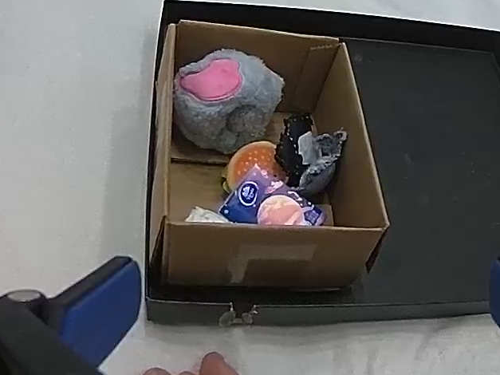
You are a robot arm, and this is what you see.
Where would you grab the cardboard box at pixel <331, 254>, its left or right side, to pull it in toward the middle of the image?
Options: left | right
left
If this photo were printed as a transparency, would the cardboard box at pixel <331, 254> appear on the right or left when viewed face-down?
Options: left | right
left
